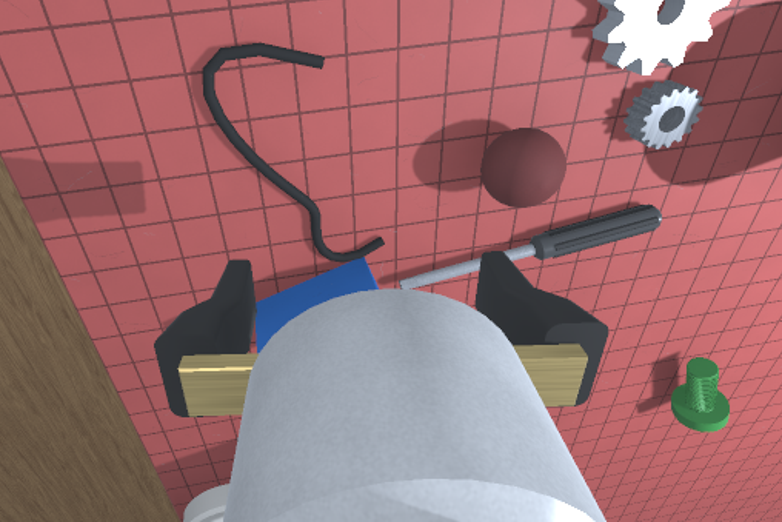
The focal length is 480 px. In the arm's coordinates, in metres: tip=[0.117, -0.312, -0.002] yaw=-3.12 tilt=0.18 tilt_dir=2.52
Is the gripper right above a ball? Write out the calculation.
Ball: pixel (524, 167)
Spot straight below the gripper: (322, 166)
Offset right in the image ~ 0.090 m
Offset up in the image ~ 0.007 m
Image right, in the arm's axes = (cos(yaw), sin(yaw)) = (cos(-3.12), sin(-3.12)) = (-1.000, -0.022)
Image up, in the arm's axes = (-sin(yaw), cos(yaw)) = (0.022, -1.000)
Move = offset right * image right + offset up * image up = 0.090 * (-1.000, -0.022) + 0.007 * (0.022, -1.000) = (-0.090, -0.009) m
New position = tip + move = (0.117, -0.312) + (-0.090, -0.009) = (0.027, -0.321) m
Distance to move = sqrt((-0.090)**2 + (-0.009)**2) = 0.090 m
Lined up (within 0.02 m)? 0.090 >= 0.02, so no
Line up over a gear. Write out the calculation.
Gear: pixel (655, 107)
Spot straight below the gripper: (322, 166)
Offset right in the image ~ 0.168 m
Offset up in the image ~ 0.021 m
Image right, in the arm's axes = (cos(yaw), sin(yaw)) = (cos(-3.12), sin(-3.12)) = (-1.000, -0.022)
Image up, in the arm's axes = (-sin(yaw), cos(yaw)) = (0.022, -1.000)
Move = offset right * image right + offset up * image up = 0.168 * (-1.000, -0.022) + 0.021 * (0.022, -1.000) = (-0.168, -0.025) m
New position = tip + move = (0.117, -0.312) + (-0.168, -0.025) = (-0.051, -0.337) m
Distance to move = sqrt((-0.168)**2 + (-0.025)**2) = 0.170 m
Already lined up (within 0.02 m)? 0.170 >= 0.02, so no
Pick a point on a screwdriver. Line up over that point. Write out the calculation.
Screwdriver: pixel (561, 240)
Spot straight below the gripper: (322, 166)
Offset right in the image ~ 0.138 m
Offset up in the image ~ -0.056 m
Image right, in the arm's axes = (cos(yaw), sin(yaw)) = (cos(-3.12), sin(-3.12)) = (-1.000, -0.022)
Image up, in the arm's axes = (-sin(yaw), cos(yaw)) = (0.022, -1.000)
Move = offset right * image right + offset up * image up = 0.138 * (-1.000, -0.022) + (-0.056) * (0.022, -1.000) = (-0.139, 0.053) m
New position = tip + move = (0.117, -0.312) + (-0.139, 0.053) = (-0.022, -0.259) m
Distance to move = sqrt((-0.139)**2 + 0.053**2) = 0.149 m
Already lined up (within 0.02 m)? 0.149 >= 0.02, so no
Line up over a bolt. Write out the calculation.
Bolt: pixel (701, 398)
Spot straight below the gripper: (322, 166)
Offset right in the image ~ 0.291 m
Offset up in the image ~ -0.218 m
Image right, in the arm's axes = (cos(yaw), sin(yaw)) = (cos(-3.12), sin(-3.12)) = (-1.000, -0.022)
Image up, in the arm's axes = (-sin(yaw), cos(yaw)) = (0.022, -1.000)
Move = offset right * image right + offset up * image up = 0.291 * (-1.000, -0.022) + (-0.218) * (0.022, -1.000) = (-0.296, 0.212) m
New position = tip + move = (0.117, -0.312) + (-0.296, 0.212) = (-0.179, -0.100) m
Distance to move = sqrt((-0.296)**2 + 0.212**2) = 0.364 m
Already lined up (within 0.02 m)? 0.364 >= 0.02, so no
